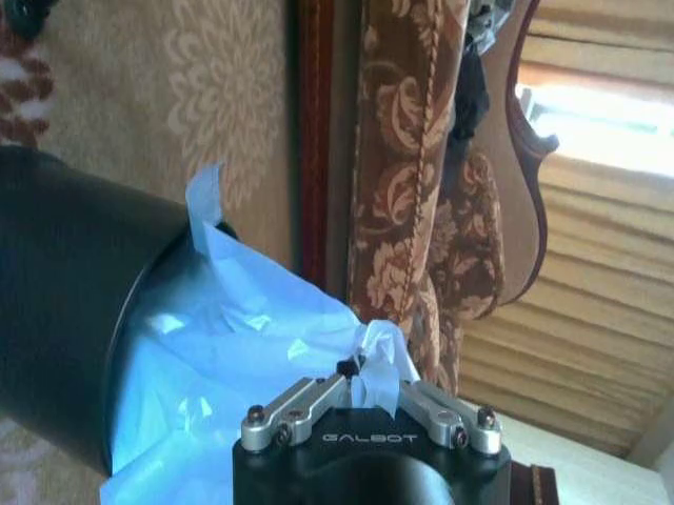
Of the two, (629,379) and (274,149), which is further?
(629,379)

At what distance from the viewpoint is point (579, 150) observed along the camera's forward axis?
216.1 centimetres

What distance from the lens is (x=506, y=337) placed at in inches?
117.97

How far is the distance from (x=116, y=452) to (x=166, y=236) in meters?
0.143

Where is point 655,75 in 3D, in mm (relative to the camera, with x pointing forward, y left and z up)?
(1842, -1686, 727)

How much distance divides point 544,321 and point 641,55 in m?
1.529

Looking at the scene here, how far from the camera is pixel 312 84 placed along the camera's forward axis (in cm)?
88.9

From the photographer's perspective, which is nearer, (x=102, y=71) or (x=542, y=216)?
(x=102, y=71)

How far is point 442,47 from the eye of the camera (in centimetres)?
72.9

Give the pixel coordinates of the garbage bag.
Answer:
(226, 369)

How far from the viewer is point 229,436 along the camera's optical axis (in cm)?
21.6

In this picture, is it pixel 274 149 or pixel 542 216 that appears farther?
pixel 542 216

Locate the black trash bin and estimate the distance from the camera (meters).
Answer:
(62,347), 0.278 meters

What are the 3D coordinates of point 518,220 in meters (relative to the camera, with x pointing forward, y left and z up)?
(1.835, -0.948, 0.141)

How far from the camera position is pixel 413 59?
0.736 meters

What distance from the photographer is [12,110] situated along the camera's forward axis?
1.307ft

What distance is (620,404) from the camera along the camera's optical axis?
2829 millimetres

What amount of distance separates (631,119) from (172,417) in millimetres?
2627

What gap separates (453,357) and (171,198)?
1.476 metres
